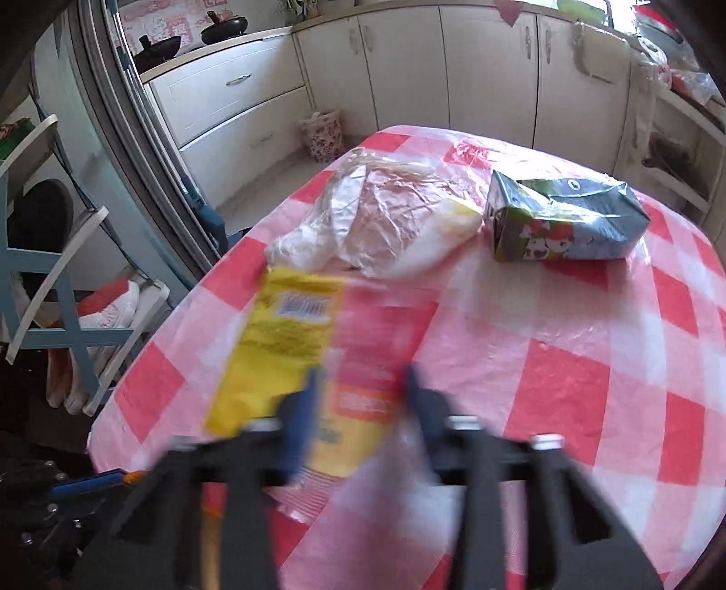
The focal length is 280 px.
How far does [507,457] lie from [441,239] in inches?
5.64

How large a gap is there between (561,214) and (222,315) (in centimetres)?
24.4

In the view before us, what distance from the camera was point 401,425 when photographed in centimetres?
12.3

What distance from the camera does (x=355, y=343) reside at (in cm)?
15.4

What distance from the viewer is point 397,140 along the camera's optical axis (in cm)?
31.3

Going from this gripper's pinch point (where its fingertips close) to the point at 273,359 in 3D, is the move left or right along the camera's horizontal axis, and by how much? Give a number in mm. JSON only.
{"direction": "left", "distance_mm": 49}

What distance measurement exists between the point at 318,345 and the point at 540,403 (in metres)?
0.122

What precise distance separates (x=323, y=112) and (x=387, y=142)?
1224mm

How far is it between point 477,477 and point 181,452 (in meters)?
0.079

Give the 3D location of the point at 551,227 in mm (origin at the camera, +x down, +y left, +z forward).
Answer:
(-49, -121, 146)

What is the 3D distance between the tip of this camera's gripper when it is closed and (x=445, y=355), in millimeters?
45

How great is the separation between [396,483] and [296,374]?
0.240ft

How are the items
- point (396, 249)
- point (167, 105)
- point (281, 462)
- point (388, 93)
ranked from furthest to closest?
point (388, 93), point (167, 105), point (396, 249), point (281, 462)

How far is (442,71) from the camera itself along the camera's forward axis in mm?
811

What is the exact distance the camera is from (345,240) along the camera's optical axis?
18.6 centimetres

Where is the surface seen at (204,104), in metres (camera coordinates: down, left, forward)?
(-0.805, 0.640, 0.776)

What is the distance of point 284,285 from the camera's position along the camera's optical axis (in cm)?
17.1

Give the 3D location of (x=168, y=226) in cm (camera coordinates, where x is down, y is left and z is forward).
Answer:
(-14.4, 36.1, 41.3)

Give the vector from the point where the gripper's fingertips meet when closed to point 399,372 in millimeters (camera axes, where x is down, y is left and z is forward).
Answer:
(-1, -17, 11)

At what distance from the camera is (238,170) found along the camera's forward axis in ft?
3.513

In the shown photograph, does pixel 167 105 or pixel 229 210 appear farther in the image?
pixel 229 210

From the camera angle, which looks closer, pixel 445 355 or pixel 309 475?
pixel 309 475

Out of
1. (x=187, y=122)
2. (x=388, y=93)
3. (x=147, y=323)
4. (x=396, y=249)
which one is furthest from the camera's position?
(x=388, y=93)

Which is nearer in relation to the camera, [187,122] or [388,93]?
[187,122]

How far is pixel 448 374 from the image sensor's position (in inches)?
5.31

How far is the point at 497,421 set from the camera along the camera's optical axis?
0.377ft

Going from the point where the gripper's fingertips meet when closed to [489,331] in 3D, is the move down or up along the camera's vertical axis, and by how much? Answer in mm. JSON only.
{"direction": "up", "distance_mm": 21}
